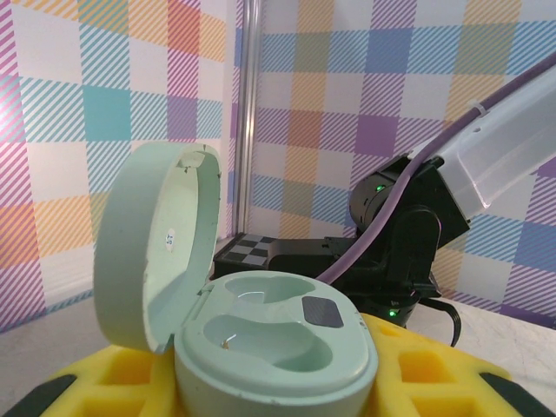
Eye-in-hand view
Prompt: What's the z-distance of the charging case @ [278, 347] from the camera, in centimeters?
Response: Depth: 6.9 cm.

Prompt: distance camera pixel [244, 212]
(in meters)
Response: It's about 0.954 m away.

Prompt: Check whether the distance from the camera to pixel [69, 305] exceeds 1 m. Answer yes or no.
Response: No

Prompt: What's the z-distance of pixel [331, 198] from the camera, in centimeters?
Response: Roughly 83.9 cm.

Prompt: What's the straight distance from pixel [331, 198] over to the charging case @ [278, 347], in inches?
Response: Estimated: 30.9 in.

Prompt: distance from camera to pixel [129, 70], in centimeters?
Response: About 59.6 cm from the camera.

